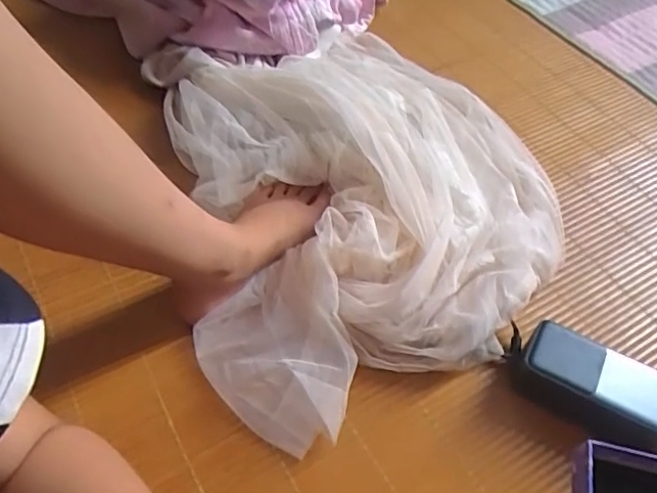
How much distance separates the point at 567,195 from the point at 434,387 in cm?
28.2

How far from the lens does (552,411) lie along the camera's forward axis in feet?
1.50

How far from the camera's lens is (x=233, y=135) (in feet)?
1.96

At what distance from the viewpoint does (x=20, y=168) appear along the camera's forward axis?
0.903 ft

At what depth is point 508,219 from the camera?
51.3 cm

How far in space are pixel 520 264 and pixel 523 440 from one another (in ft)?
0.47

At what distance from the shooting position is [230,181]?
1.822 feet

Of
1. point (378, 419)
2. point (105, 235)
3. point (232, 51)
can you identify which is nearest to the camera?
point (105, 235)

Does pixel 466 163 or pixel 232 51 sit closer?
pixel 466 163

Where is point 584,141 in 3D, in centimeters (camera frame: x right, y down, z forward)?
(30.5, -12.4, 65.9)

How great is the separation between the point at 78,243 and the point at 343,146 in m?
0.30

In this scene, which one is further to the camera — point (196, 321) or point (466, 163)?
point (466, 163)

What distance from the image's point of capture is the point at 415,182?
534 millimetres

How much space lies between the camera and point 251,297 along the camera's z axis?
1.693ft

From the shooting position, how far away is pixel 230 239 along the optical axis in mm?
469

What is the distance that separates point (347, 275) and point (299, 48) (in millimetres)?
363

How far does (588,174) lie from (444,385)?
1.052 feet

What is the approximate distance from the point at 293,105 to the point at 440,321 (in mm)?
278

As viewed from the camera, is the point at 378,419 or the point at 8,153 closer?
the point at 8,153

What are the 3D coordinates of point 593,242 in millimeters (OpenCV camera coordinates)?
(274, -4, 575)

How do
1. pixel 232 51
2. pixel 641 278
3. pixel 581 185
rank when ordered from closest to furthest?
1. pixel 641 278
2. pixel 581 185
3. pixel 232 51

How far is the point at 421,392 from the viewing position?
0.47 meters

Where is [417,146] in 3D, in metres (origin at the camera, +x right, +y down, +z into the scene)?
(0.091, -0.102, 0.579)
